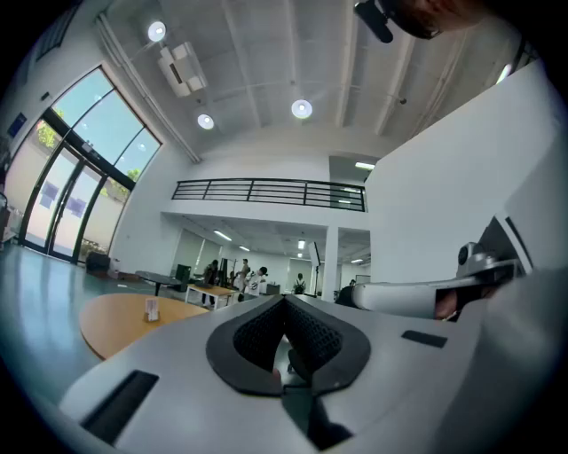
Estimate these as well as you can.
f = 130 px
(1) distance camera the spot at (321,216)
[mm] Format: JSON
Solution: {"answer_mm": 2796}
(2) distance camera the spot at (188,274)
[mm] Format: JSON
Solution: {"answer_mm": 4372}
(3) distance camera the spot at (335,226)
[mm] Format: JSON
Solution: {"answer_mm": 2702}
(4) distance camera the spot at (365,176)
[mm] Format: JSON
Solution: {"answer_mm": 4120}
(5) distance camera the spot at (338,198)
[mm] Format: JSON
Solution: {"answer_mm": 3201}
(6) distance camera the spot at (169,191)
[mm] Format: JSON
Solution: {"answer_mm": 3611}
